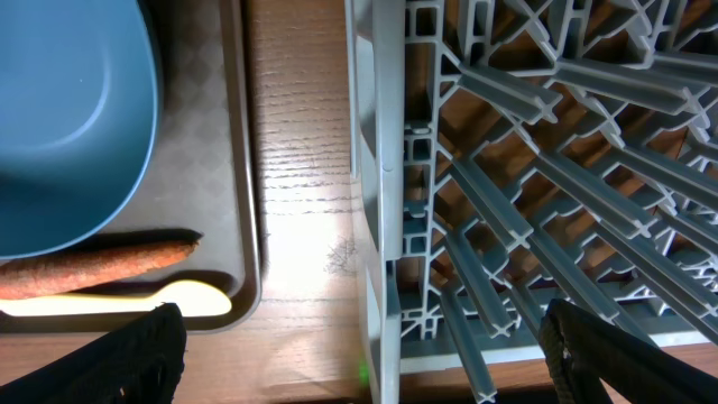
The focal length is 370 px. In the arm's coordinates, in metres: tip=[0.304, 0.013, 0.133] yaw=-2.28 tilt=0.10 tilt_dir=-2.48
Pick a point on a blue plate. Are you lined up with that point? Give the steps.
Blue plate: pixel (79, 62)
Spot straight below the gripper: (334, 154)
Gap right in the image: about -0.132 m
Gap up in the image: about 0.055 m
Image right, in the arm's axes = (cos(yaw), sin(yaw)) = (cos(-2.28), sin(-2.28)) = (-0.651, -0.759)
Image up, in the arm's axes = (-sin(yaw), cos(yaw)) = (0.759, -0.651)
Move = gap right * image right + gap up * image up = -0.132 * (-0.651, -0.759) + 0.055 * (0.759, -0.651) = (0.128, 0.064) m
New position = tip + move = (0.304, 0.013) + (0.128, 0.064) = (0.432, 0.077) m
Length of the move = sqrt(0.128^2 + 0.064^2) = 0.143 m
Lined up (within 0.02 m)? 0.143 >= 0.02, so no
